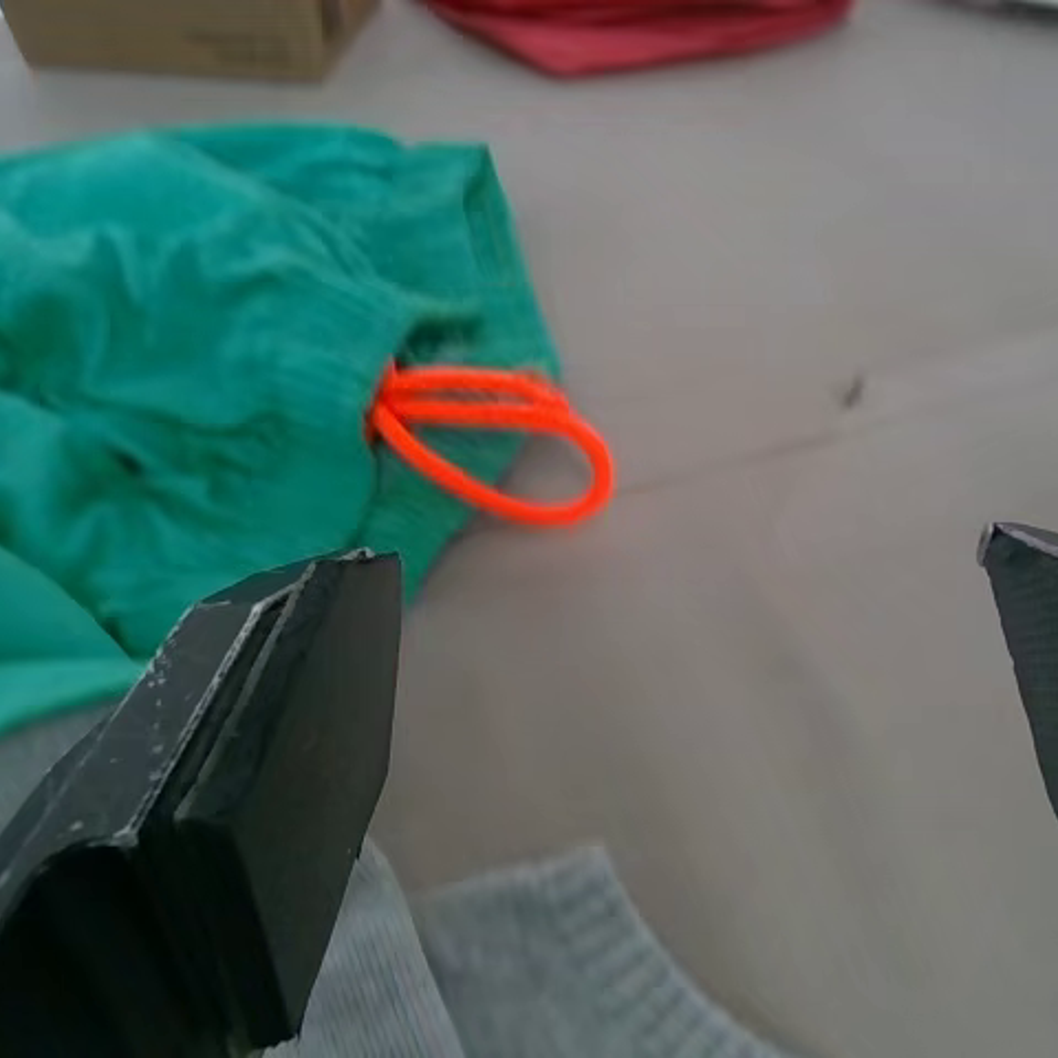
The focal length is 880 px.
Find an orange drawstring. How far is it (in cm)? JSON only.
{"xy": [483, 397], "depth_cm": 21.5}
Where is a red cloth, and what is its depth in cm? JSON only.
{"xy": [571, 38], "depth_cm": 40.3}
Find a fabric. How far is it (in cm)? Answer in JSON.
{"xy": [155, 325], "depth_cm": 20.7}
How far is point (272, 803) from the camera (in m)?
0.06
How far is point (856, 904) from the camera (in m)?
0.16
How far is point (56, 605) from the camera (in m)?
0.15
